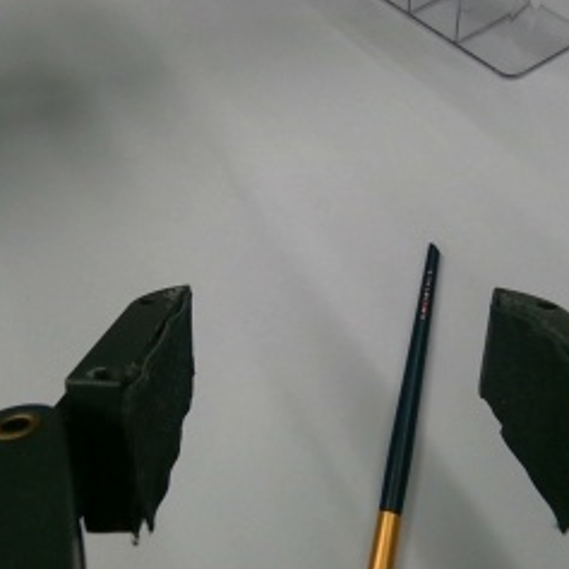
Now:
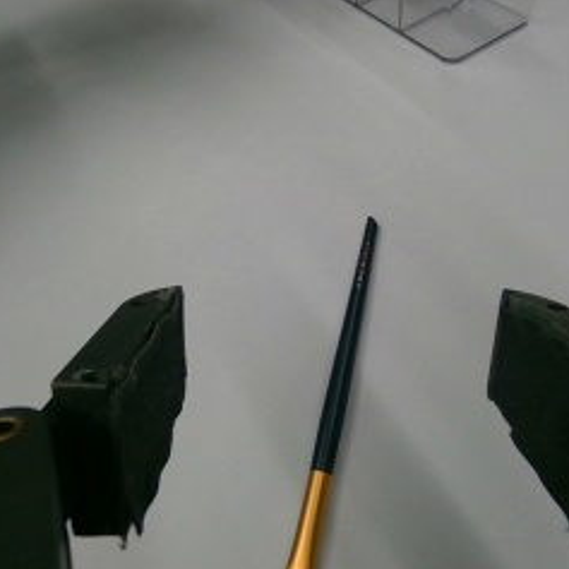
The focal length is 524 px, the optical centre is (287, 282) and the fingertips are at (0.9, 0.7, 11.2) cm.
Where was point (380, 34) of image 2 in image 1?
[435, 46]
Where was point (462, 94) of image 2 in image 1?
[520, 112]
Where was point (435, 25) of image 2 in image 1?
[494, 37]
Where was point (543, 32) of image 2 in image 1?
out of view
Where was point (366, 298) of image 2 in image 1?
[429, 332]
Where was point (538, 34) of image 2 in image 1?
out of view
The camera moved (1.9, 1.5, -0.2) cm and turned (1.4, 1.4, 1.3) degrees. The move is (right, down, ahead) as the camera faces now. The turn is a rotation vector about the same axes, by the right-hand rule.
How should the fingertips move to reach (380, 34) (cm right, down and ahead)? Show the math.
In image 1: (435, 46)
Lens distortion: small
Without the rotation = (435, 46) rotated by (-1.4, -1.4, -1.3) degrees = (415, 60)
Parallax in x = 415 - 380 = 35 px
Pixels from centre = 415 - 287 = 128 px
Depth = (focal length * move right - pixels from centre * move ahead) / parallax = (524 * 1.9 - 128 * (-0.2)) / 35 = (995.6 - (-25.6)) / 35 = 1021.2 / 35 = 29.2 cm
Right of the camera = (x - centre x) * depth / focal length = (380 - 287) * 29.2 / 524 = 5.2 cm
Down from the camera = (y - centre y) * depth / focal length = (34 - 282) * 29.2 / 524 = -13.8 cm
Offset = (right, down, depth) - fingertips = (5.2, -13.8, 29.2) - (0.9, 0.7, 11.2) = (4.3, -14.5, 18.0) cm
Between the fingers? no
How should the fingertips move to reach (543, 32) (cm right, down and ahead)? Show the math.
In image 1: out of view, so can't triangulate
Estimated depth ~ 27.8 cm
Right of the camera ~ 13.7 cm
Down from the camera ~ -13.4 cm
Offset = (right, down, depth) - fingertips = (13.7, -13.4, 27.8) - (0.9, 0.7, 11.2) = (12.8, -14.1, 16.6) cm
Between the fingers? no
